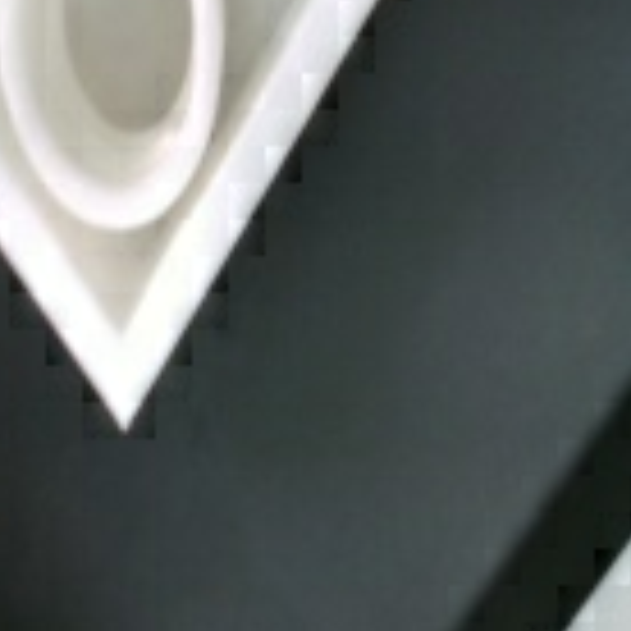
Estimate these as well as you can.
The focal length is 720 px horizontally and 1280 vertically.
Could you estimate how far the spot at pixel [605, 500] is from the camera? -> 162 mm.
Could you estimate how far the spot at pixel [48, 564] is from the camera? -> 153 mm.
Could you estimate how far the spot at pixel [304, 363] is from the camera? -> 150 mm.
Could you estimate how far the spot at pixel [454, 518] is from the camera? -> 159 mm.
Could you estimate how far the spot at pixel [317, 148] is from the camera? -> 142 mm.
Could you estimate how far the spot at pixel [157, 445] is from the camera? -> 150 mm.
